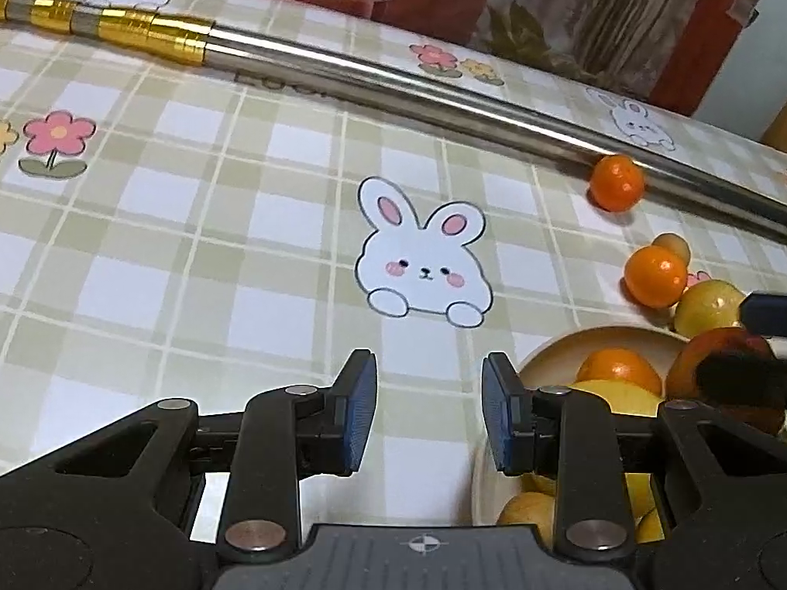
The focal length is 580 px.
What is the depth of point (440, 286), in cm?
26.7
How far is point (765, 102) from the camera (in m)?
0.97
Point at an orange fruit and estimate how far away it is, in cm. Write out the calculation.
Location: (615, 187)
Edge pixels: (610, 212), (624, 155)
Size in pixels = sqrt((624 - 610)**2 + (212 - 155)**2) = 59 px
Physical size ~ 3.7 cm
Distance = focal length * physical size / size in pixels = 580 * 3.7 / 59 = 36.4 cm
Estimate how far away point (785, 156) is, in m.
0.60
